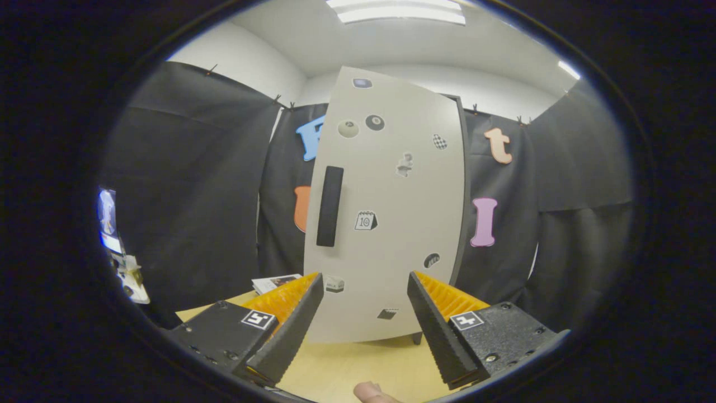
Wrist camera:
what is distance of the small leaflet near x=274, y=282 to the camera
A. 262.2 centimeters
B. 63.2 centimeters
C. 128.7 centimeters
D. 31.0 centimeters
B. 63.2 centimeters
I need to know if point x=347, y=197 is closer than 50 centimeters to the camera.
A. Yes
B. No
A. Yes
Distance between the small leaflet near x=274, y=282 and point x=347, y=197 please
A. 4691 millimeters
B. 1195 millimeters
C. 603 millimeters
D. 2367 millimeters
C. 603 millimeters
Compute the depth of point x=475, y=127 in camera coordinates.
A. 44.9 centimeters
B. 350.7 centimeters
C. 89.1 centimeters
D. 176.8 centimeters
C. 89.1 centimeters
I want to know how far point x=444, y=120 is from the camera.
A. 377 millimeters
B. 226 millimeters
A. 377 millimeters
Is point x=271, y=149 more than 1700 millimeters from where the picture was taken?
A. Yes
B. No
B. No
